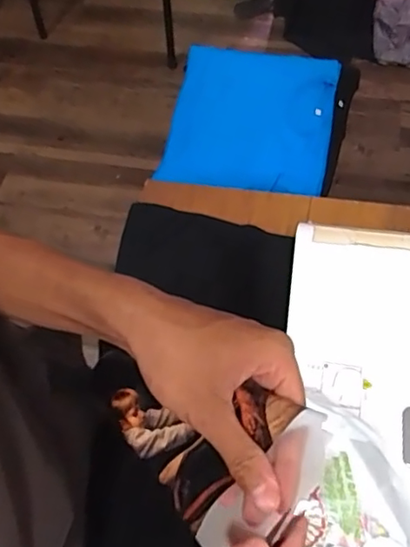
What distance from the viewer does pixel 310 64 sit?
112.9 centimetres

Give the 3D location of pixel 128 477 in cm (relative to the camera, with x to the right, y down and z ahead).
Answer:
(-9.7, 25.0, 78.8)

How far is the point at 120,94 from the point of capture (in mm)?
1882

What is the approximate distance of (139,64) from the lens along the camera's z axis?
1.88 meters

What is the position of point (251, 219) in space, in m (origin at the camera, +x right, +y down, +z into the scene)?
(0.067, -0.085, 0.774)

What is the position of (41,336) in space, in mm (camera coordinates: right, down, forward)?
(-137, 45, 488)

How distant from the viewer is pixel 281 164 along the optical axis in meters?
1.14

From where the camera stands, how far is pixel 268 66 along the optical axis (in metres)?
1.14

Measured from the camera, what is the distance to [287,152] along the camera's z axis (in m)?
1.13

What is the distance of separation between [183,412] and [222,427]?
2.4 cm

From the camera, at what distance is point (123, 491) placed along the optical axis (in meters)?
0.79

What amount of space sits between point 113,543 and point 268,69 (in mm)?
894

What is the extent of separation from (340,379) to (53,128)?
1.61 m

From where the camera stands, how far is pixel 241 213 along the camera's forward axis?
2.542ft

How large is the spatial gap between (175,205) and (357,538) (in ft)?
1.53

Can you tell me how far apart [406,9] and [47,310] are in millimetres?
1876

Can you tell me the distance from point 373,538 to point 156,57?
5.698ft

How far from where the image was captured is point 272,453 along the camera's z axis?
13.50 inches
